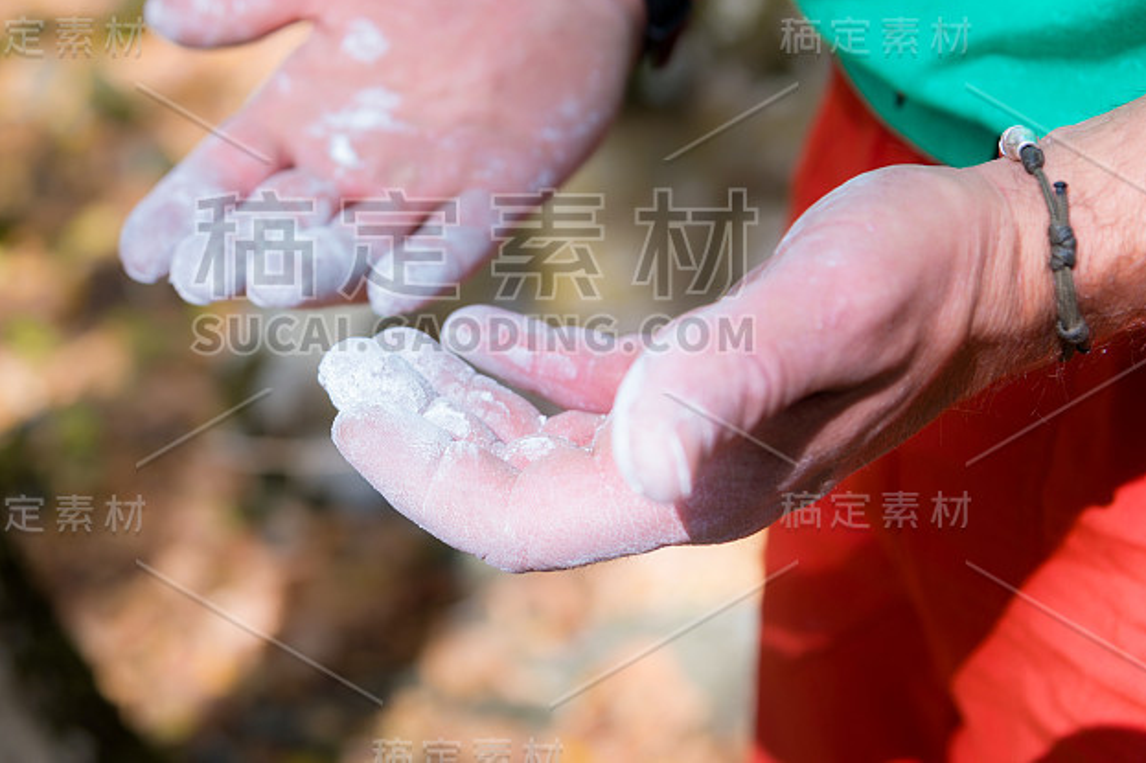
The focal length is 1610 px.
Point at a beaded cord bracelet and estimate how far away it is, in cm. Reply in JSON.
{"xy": [1060, 239], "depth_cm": 36.4}
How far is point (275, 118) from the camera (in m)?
0.539
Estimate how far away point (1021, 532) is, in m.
0.433
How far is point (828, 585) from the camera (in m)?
0.516
